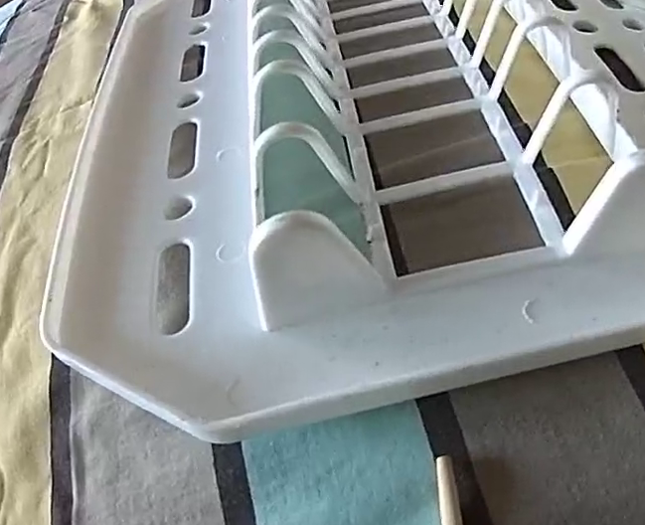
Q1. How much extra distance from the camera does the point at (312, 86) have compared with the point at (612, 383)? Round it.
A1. 5 centimetres

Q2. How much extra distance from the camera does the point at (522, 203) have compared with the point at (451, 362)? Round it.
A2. 3 centimetres

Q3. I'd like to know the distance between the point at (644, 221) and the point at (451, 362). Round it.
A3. 6 centimetres

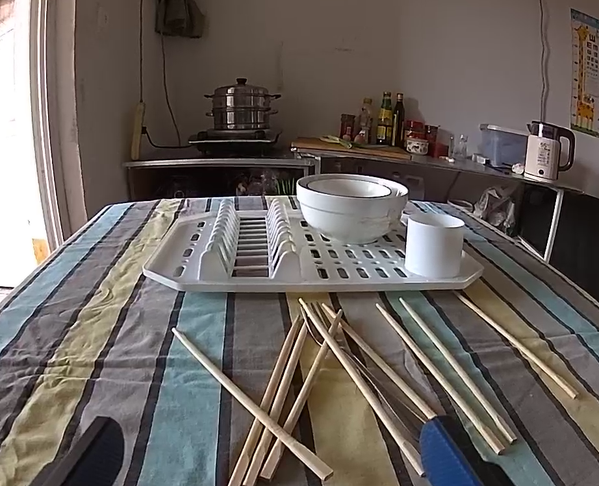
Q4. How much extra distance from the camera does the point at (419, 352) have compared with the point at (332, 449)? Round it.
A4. 10 centimetres

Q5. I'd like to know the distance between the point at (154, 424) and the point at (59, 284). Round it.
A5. 28 centimetres

